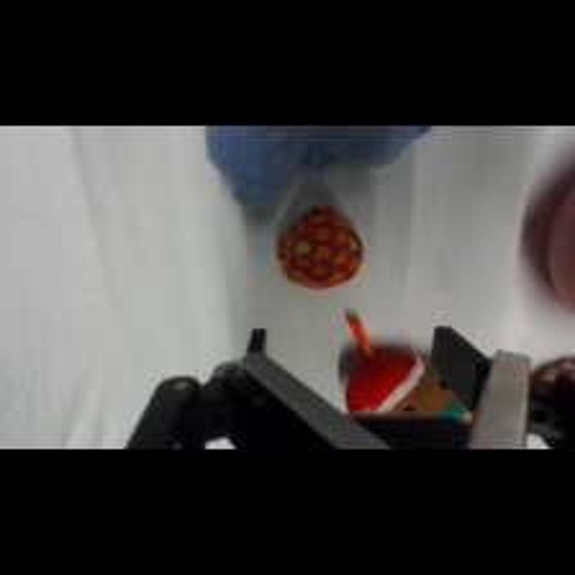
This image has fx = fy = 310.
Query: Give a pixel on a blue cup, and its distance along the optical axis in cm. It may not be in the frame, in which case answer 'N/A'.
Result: N/A
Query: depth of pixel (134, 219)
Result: 27.3 cm.
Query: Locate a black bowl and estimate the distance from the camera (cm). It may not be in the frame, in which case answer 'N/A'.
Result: N/A
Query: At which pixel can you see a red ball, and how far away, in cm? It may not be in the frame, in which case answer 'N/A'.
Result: (319, 247), 22.4 cm
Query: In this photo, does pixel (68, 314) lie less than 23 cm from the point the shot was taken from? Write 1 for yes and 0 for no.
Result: 0
